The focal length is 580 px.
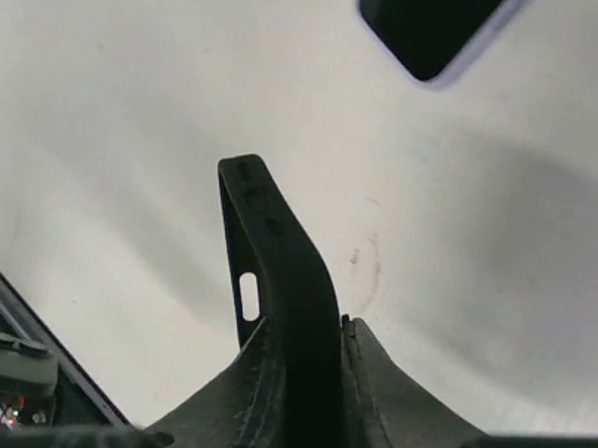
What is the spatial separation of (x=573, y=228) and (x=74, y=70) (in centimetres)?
43.6

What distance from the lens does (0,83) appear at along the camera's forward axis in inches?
24.01

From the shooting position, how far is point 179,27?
422mm

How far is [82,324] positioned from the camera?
52.3cm

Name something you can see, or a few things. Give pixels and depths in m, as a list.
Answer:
- case (276, 240): 0.119 m

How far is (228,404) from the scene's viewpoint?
0.281 feet

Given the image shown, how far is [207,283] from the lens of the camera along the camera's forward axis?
0.408m

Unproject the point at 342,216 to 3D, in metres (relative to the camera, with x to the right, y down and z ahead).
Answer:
(0.025, -0.004, 0.331)

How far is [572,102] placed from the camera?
25.1 cm

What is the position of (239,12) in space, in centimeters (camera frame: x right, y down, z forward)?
(-3.8, -13.7, 38.3)

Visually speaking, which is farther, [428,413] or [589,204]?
[589,204]

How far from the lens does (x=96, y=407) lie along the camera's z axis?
0.516m

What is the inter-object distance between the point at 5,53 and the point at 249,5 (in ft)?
1.149

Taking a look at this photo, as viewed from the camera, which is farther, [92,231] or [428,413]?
[92,231]

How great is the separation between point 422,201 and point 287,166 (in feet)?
0.312

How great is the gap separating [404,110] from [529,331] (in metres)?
0.129

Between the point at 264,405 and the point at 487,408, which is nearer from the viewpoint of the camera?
the point at 264,405

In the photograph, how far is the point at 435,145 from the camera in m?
0.293
